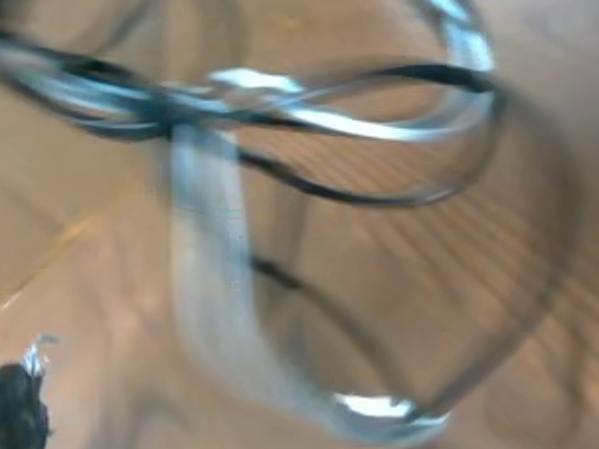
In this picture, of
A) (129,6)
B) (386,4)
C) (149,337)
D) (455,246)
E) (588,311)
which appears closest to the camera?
(588,311)

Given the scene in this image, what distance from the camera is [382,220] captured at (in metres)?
0.485

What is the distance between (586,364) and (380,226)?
20.8cm

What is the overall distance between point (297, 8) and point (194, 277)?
540mm

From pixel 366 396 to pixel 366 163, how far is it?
233 mm

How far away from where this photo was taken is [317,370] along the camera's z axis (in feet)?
1.402

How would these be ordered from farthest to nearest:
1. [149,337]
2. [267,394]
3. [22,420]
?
[149,337]
[267,394]
[22,420]

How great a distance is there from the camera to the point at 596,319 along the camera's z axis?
0.312 m

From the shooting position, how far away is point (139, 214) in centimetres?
84.9

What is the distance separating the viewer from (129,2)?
0.902m

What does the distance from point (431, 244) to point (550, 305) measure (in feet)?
0.358

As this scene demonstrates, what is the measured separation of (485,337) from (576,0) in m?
0.318

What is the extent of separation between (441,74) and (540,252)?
26.1 cm

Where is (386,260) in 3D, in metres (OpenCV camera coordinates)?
(0.062, 0.025, 0.453)

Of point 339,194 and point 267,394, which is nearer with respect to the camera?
point 267,394

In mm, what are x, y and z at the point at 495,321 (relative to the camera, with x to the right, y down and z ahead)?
(109, 53, 353)

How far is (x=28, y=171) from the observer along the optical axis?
0.933 m

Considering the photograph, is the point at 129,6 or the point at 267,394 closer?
the point at 267,394

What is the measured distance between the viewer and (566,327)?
1.051ft

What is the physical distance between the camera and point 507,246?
38.3 cm

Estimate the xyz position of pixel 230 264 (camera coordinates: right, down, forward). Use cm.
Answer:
(-6.2, 3.5, 60.0)

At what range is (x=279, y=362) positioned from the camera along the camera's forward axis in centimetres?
45.7
